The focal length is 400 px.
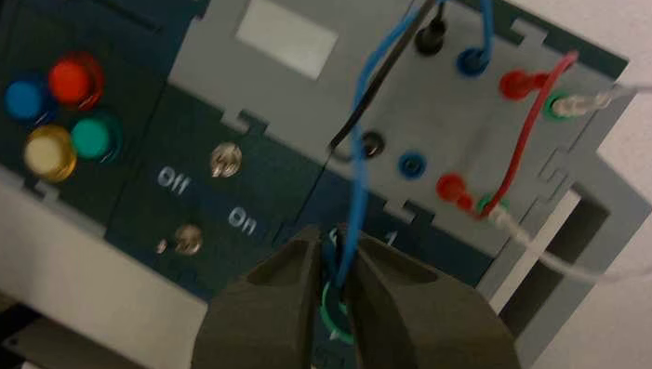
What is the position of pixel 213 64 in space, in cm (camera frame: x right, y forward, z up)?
(-6.1, 20.8, 6.5)

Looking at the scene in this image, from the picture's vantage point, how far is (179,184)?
0.736 feet

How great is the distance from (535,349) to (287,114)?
180mm

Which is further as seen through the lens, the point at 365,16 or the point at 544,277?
the point at 544,277

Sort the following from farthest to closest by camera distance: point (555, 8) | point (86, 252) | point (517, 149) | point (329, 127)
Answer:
point (86, 252) > point (555, 8) > point (329, 127) > point (517, 149)

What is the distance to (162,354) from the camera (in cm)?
35.4

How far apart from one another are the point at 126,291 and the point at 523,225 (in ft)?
1.04

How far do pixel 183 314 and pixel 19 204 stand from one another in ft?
0.59

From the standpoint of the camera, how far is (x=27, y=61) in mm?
221

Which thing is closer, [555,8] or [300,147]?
[300,147]

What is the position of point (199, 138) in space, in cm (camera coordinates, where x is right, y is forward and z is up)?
(-7.1, 21.7, 2.6)

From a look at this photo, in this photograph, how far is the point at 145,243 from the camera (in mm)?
236

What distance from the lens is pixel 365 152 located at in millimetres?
204

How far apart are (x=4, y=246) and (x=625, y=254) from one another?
1.680 feet

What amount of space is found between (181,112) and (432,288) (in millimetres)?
176

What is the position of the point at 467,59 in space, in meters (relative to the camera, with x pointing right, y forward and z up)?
(0.066, 0.187, 0.059)

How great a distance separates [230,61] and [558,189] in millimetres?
178

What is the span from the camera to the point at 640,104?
263 millimetres

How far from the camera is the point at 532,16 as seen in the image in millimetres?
183

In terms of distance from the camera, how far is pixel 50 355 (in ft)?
1.62

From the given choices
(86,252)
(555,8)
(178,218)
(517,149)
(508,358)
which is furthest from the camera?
(86,252)

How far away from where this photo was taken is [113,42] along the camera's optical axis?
21.2 cm

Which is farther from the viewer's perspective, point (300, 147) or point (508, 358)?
point (300, 147)
